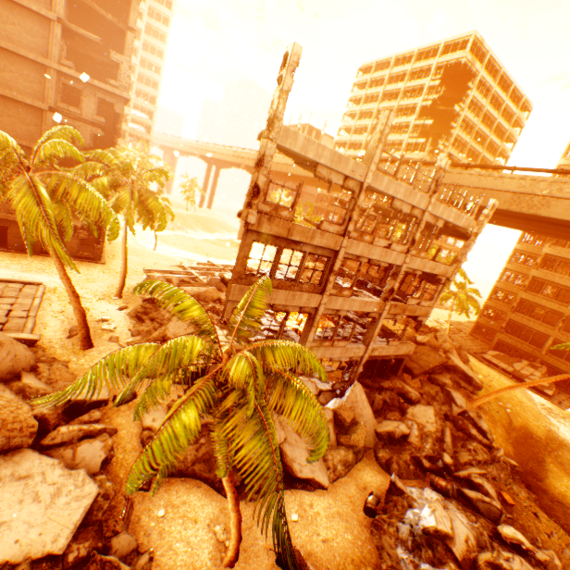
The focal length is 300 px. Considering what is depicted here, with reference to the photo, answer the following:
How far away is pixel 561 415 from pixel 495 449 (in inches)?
772

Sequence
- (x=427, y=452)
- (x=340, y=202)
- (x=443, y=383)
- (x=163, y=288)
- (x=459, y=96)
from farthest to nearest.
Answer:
(x=459, y=96)
(x=340, y=202)
(x=443, y=383)
(x=427, y=452)
(x=163, y=288)

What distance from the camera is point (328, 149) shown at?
11.7 m

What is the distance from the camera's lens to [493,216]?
1191 inches

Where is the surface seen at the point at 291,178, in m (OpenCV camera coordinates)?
(1.47, -22.22, 61.45)

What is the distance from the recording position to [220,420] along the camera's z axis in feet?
23.7

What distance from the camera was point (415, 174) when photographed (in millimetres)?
14820

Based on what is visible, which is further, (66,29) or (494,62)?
(494,62)

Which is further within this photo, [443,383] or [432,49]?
[432,49]

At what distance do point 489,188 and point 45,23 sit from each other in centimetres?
3768

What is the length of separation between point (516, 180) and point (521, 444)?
21.2m

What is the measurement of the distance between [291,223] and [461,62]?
173ft

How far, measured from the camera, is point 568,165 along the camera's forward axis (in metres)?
39.1

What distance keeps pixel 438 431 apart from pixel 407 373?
7346 mm

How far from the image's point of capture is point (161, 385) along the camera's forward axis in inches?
287

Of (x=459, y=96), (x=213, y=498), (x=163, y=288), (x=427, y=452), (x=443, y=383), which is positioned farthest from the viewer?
(x=459, y=96)

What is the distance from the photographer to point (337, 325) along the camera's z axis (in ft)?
53.4

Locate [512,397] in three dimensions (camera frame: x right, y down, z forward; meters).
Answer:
(20.82, 10.28, 26.99)

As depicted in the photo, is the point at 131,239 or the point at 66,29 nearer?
the point at 66,29

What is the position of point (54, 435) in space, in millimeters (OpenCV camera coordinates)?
(-8004, 5211, 10331)

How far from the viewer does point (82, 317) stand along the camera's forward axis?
1590 centimetres

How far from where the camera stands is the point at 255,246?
74.2 m

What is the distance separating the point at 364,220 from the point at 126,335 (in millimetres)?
21869
